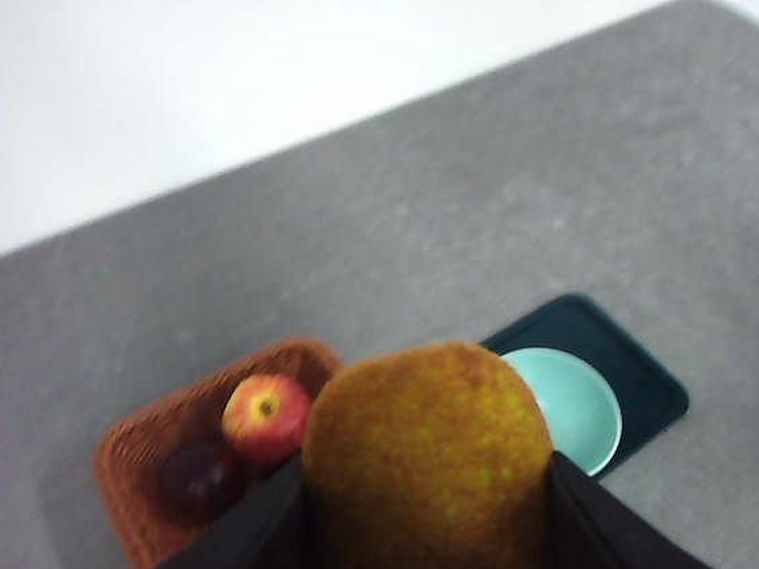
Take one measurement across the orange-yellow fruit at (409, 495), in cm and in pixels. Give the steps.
Physical span ≈ 4.1 cm
Opposite edges: (308, 495), (544, 495)
Apparent span = 544 - 308 = 236 px
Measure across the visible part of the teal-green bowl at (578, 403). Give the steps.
Physical span ≈ 10.9 cm
Opposite edges: (543, 348), (607, 461)
Apparent span = √((607 - 543)² + (461 - 348)²) = 130 px
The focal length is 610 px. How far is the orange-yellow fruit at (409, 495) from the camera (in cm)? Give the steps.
Distance from the camera = focal length · physical span / apparent span = 610 · 4.1 / 236 = 10.6 cm
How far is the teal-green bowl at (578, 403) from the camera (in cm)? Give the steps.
Distance from the camera = focal length · physical span / apparent span = 610 · 10.9 / 130 = 51.1 cm
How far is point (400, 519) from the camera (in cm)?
9.7
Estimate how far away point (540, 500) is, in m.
0.107
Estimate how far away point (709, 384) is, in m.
0.581
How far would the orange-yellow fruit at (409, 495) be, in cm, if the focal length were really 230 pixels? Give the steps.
Distance from the camera = focal length · physical span / apparent span = 230 · 4.1 / 236 = 4.0 cm
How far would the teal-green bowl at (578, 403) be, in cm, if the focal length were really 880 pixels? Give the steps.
Distance from the camera = focal length · physical span / apparent span = 880 · 10.9 / 130 = 73.8 cm
